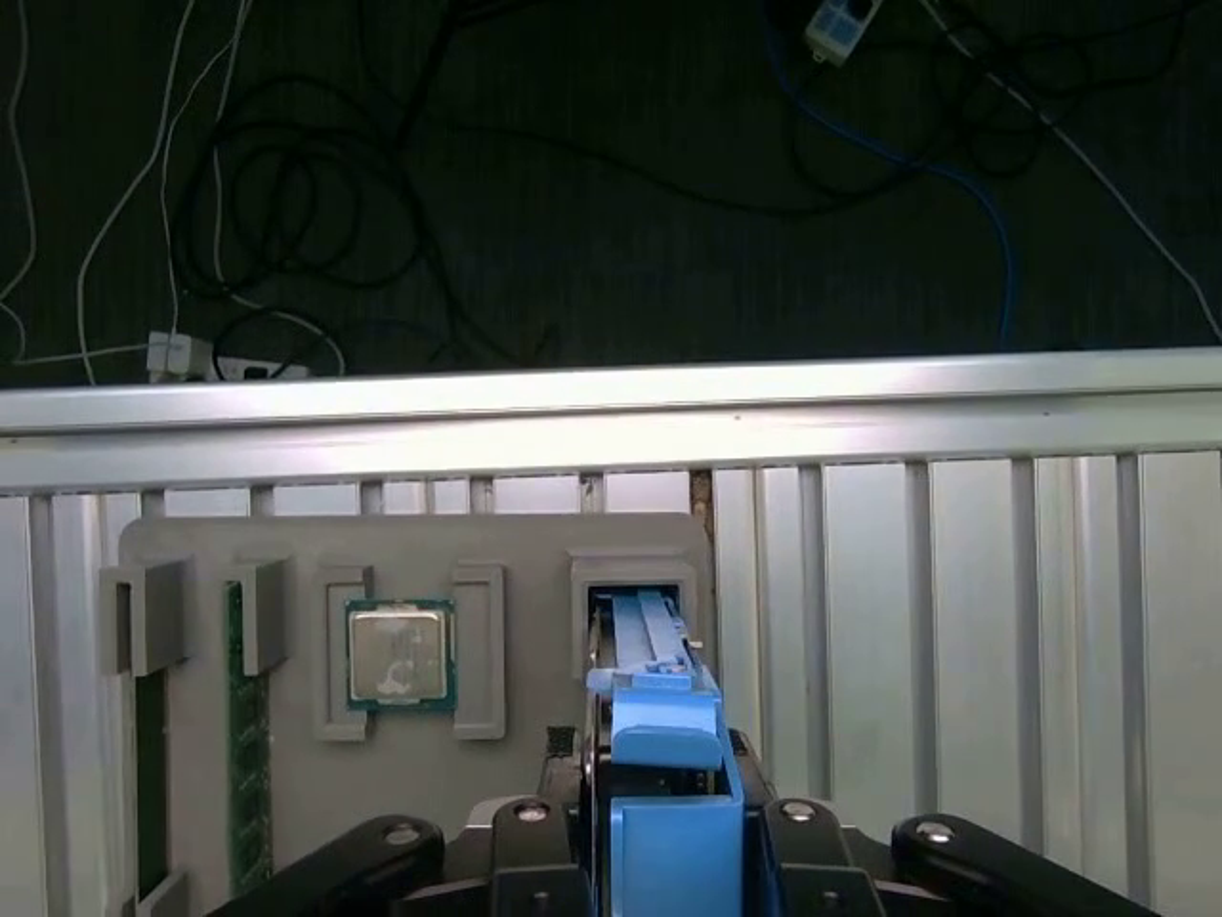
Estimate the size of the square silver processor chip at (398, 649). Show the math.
True span ~ 3.4 cm
Opposite edges: (398, 604), (398, 703)
Span in pixels = 703 - 604 = 99 px
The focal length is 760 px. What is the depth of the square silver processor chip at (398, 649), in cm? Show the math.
Distance = focal length * true span / span in pixels = 760 * 3.4 / 99 = 26.1 cm
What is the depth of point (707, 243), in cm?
111.7
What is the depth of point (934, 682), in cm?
27.9
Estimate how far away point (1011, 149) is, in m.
1.124
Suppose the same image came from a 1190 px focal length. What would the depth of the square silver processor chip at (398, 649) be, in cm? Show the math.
Distance = focal length * true span / span in pixels = 1190 * 3.4 / 99 = 40.9 cm
